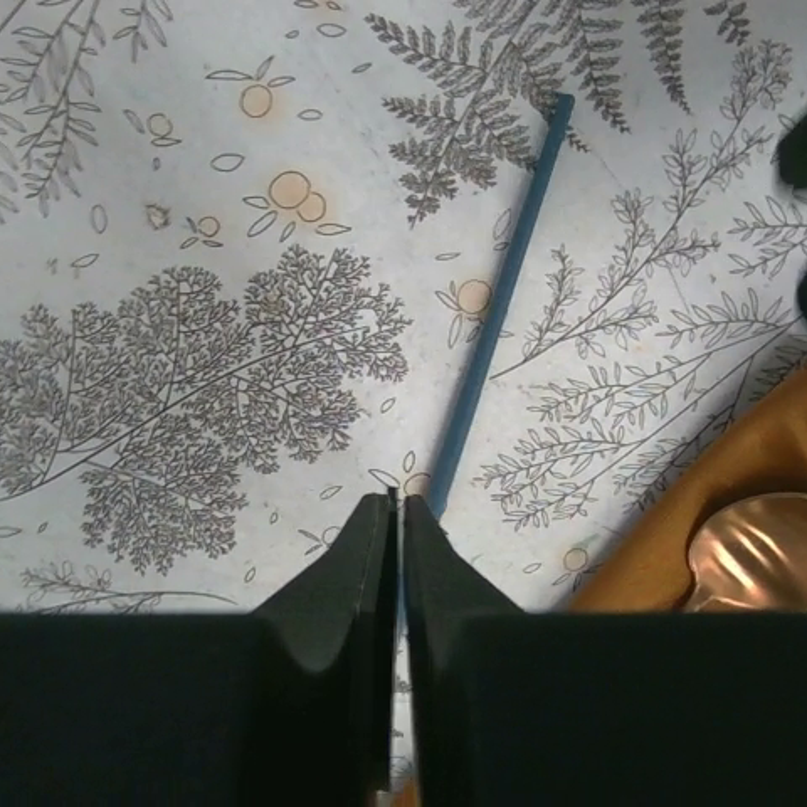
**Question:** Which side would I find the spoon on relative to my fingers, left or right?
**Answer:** right

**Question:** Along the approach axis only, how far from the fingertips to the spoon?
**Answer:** ~2.6cm

